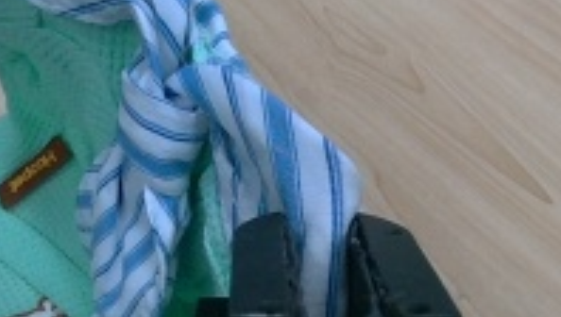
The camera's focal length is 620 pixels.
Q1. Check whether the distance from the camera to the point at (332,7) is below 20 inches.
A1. Yes.

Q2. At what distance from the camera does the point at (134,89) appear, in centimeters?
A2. Roughly 9.7 centimeters.

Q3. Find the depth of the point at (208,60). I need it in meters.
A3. Roughly 0.106 meters.

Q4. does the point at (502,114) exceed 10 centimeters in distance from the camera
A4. Yes.

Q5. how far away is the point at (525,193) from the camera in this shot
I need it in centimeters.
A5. Roughly 25.5 centimeters.

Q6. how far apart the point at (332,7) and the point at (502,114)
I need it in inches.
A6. Roughly 3.6 inches.

